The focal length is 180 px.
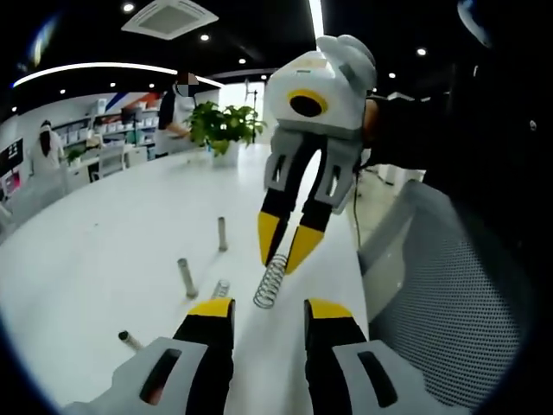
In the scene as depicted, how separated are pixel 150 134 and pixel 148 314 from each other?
14.846ft

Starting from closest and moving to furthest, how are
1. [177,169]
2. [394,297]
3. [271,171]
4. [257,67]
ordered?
[271,171] → [394,297] → [177,169] → [257,67]

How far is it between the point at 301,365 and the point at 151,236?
33.1cm

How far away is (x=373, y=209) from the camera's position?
8.565ft

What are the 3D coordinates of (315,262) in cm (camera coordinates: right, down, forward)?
(6.8, 7.8, 28.3)

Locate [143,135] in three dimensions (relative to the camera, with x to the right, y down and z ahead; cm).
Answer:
(-288.1, -172.8, 298.9)

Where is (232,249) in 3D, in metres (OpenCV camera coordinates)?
(-0.068, 0.059, 0.295)

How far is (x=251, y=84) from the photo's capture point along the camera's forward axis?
14.287ft

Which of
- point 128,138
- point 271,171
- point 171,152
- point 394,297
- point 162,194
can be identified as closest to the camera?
point 271,171

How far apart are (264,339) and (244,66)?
209.26 inches

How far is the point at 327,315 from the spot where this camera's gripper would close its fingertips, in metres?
0.039

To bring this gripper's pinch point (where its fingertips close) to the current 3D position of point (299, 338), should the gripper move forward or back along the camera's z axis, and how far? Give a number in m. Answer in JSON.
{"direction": "forward", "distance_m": 0.048}

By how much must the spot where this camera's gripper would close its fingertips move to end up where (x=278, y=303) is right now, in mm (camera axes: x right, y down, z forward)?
(2, 52, 92)

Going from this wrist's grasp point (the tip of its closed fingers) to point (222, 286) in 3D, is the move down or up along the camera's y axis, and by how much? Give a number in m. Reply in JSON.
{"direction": "down", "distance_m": 0.037}

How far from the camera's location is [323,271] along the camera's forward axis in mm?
263

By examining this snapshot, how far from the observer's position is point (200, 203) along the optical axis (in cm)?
44.7

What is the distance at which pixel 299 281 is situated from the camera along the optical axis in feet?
0.799

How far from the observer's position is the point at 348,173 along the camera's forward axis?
138 millimetres

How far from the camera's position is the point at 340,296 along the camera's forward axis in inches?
8.68

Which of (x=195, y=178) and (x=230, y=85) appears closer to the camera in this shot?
(x=195, y=178)

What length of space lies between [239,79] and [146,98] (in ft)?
8.923

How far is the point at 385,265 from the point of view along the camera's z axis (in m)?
0.246

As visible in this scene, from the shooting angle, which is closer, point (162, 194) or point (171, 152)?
point (162, 194)

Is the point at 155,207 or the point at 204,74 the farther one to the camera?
the point at 204,74

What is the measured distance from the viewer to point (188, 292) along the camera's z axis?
0.631 feet

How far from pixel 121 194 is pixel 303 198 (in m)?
0.626

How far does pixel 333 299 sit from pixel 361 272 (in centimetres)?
11.7
